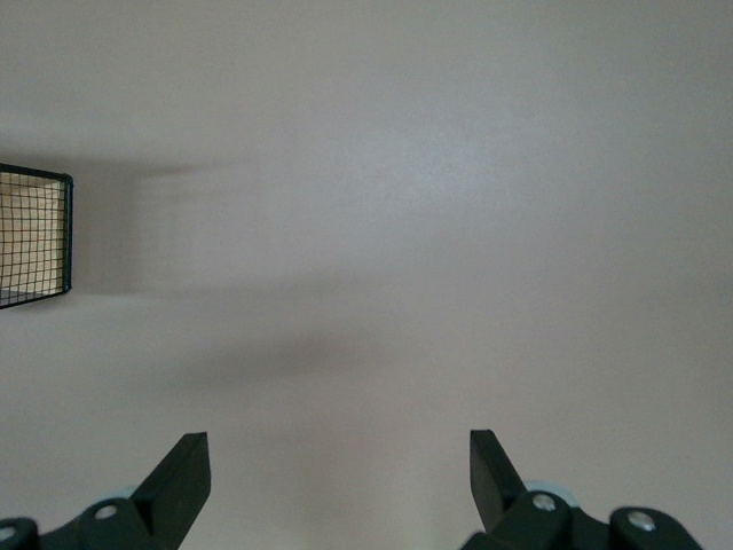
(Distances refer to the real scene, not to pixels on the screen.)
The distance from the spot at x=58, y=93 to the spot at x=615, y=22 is 72 cm.
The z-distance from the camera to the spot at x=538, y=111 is 57 cm.
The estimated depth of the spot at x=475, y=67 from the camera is 57 cm.
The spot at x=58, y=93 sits 57 cm from the camera.
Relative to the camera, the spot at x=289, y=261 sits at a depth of 60 cm.
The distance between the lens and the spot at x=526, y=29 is 56 cm.
